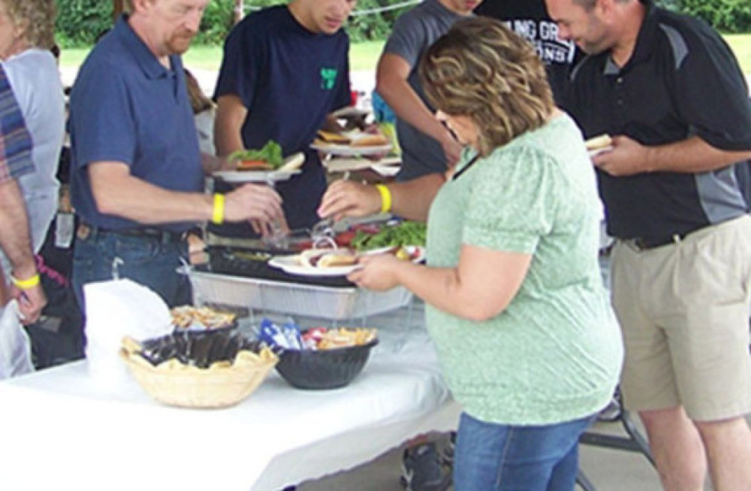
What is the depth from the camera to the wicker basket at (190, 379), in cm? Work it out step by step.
Edge pixels: (124, 362), (276, 363)
Actual size parallel to the image plane ~ 25.3 cm
Apparent size = sqrt((276 - 124)**2 + (363 - 362)**2) = 152 px
Focal length ~ 1150 px
Depth = focal length * actual size / apparent size = 1150 * 25.3 / 152 = 191.4 cm
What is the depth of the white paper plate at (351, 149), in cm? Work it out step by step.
Edge pixels: (313, 148), (392, 149)
Actual size parallel to the image plane ~ 24.8 cm
Apparent size = sqrt((392 - 313)**2 + (149 - 148)**2) = 79 px
Depth = focal length * actual size / apparent size = 1150 * 24.8 / 79 = 361.0 cm
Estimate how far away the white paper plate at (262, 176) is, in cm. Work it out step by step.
Edge pixels: (212, 174), (298, 174)
Actual size parallel to the image plane ~ 21.6 cm
Apparent size = 298 - 212 = 86 px
Depth = focal length * actual size / apparent size = 1150 * 21.6 / 86 = 288.8 cm
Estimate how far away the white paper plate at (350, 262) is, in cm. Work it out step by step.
Edge pixels: (268, 264), (424, 259)
Actual size parallel to the image plane ~ 30.3 cm
Apparent size = sqrt((424 - 268)**2 + (264 - 259)**2) = 156 px
Depth = focal length * actual size / apparent size = 1150 * 30.3 / 156 = 223.4 cm
